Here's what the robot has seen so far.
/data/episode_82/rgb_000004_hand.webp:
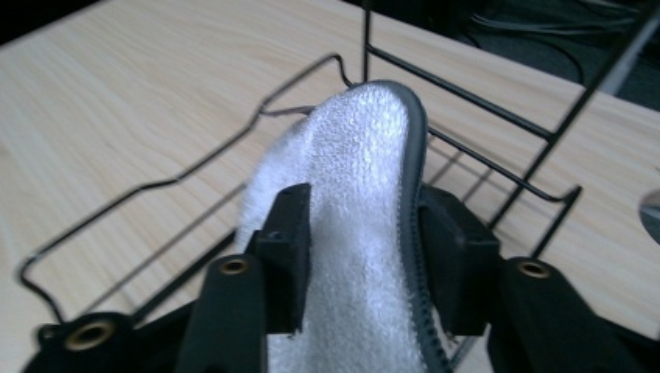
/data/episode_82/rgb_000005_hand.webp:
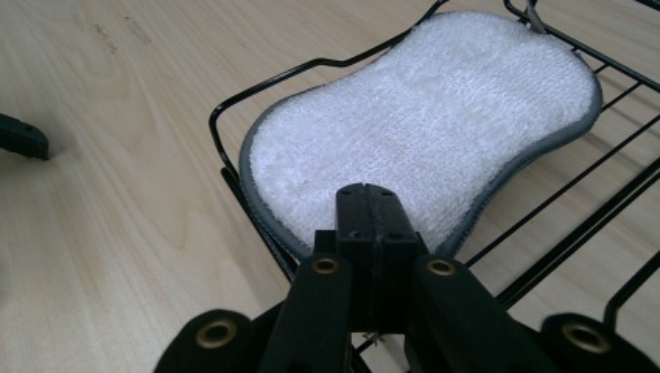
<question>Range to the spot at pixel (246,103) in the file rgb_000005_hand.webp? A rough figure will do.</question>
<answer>Depth: 23 cm.</answer>
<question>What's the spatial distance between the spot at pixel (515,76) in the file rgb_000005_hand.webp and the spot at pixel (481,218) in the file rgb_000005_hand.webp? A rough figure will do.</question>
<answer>About 7 cm apart.</answer>
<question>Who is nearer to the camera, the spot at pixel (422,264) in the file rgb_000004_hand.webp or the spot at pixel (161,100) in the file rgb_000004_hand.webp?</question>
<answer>It looks like the spot at pixel (422,264) in the file rgb_000004_hand.webp is nearer.</answer>
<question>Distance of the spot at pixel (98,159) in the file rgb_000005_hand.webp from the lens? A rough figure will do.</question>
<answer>The spot at pixel (98,159) in the file rgb_000005_hand.webp sits about 21 cm away.</answer>
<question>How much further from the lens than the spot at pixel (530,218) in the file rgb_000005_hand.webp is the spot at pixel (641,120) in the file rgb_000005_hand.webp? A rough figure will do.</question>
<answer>Approximately 3 cm.</answer>
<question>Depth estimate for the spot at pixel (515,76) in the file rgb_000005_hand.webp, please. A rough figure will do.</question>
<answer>I'd say 15 cm.</answer>
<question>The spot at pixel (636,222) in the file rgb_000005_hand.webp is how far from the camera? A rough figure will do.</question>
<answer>It's roughly 16 cm from the lens.</answer>
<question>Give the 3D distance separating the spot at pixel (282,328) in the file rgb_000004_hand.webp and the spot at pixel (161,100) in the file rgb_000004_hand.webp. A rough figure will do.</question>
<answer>I'd say 26 cm.</answer>
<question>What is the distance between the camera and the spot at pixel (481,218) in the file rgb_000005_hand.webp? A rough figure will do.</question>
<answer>17 cm, roughly.</answer>
